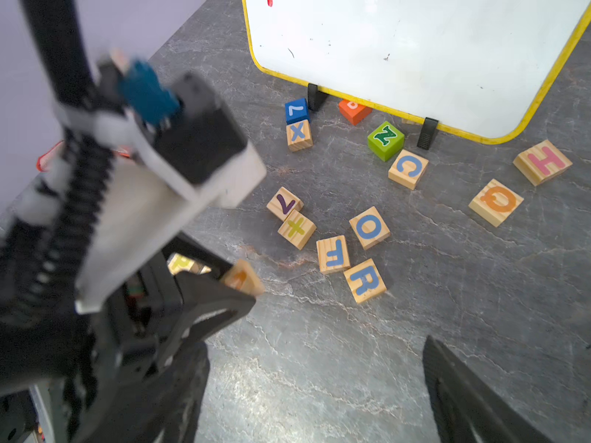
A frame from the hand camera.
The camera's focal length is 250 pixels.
(1) Less than 0.05 m between the lens and the spot at (250, 169)?
Solution: No.
(2) Camera-wise, the spot at (256, 217) or the spot at (368, 415), which is closer?
Solution: The spot at (368, 415).
(3) Depth reading at the spot at (396, 236)?
Solution: About 0.241 m.
(4) Please report the distance between the lens and the spot at (265, 121).
Solution: About 0.350 m.
(5) How far away from the viewer does the spot at (410, 71) sit?
Solution: About 0.231 m.
(6) Quick one: depth of the spot at (332, 283)?
Solution: About 0.246 m.
